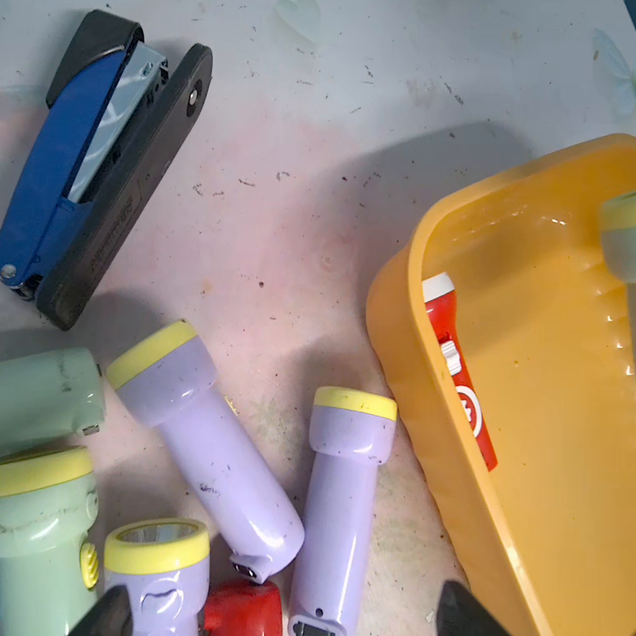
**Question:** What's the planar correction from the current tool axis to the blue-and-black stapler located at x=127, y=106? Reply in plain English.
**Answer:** 7.9 centimetres left and 9.2 centimetres up should do it.

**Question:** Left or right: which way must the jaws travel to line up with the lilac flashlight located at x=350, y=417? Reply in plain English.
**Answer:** The lilac flashlight located at x=350, y=417? right.

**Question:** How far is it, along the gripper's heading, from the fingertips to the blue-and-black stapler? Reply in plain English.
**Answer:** Roughly 18.1 centimetres ahead of the tips.

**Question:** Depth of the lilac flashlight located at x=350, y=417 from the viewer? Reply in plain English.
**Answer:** The depth is 21.6 centimetres.

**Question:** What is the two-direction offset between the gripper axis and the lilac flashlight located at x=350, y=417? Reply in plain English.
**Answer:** To line the gripper up with the lilac flashlight located at x=350, y=417 in its own frame, it should move 3.4 centimetres right and 4.0 centimetres down.

